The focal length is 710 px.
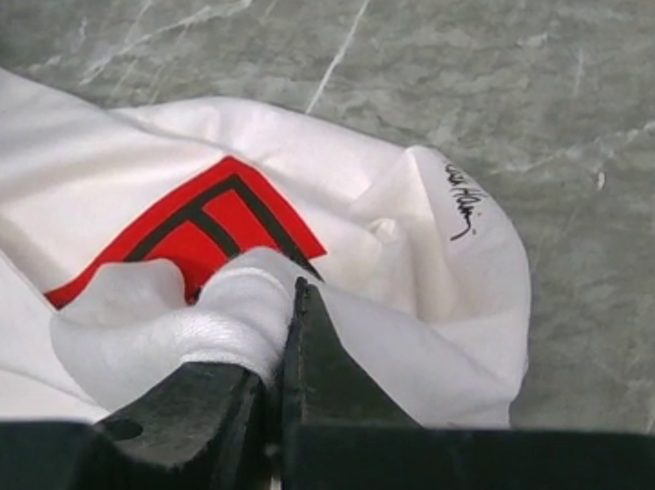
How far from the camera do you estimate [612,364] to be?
0.365 m

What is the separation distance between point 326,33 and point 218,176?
109mm

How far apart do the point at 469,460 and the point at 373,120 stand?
1.149 ft

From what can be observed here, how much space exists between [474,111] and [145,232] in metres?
0.183

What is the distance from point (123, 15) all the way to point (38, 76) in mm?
56

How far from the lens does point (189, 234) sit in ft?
1.041

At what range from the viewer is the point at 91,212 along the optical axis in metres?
0.333

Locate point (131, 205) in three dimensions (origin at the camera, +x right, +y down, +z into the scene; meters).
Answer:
(-0.092, -0.019, 0.332)

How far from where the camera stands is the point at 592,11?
0.393m

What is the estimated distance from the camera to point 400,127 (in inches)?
14.78

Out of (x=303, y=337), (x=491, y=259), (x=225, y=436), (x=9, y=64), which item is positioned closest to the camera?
(x=225, y=436)

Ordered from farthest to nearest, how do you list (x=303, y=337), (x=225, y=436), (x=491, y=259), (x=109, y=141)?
(x=109, y=141)
(x=491, y=259)
(x=303, y=337)
(x=225, y=436)

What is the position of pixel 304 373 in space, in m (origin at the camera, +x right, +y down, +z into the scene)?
(-0.003, 0.017, 0.095)

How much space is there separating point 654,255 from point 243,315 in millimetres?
313

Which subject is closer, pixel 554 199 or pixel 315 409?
pixel 315 409

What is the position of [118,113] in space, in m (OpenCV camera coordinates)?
(-0.106, -0.067, 0.355)

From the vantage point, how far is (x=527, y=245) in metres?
0.371

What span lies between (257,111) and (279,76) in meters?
0.034

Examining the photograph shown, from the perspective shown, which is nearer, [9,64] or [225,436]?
[225,436]

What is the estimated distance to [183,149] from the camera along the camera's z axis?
335 mm

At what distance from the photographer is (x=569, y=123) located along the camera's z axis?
38.2 centimetres

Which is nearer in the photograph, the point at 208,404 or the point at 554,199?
the point at 208,404

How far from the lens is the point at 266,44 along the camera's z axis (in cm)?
37.7
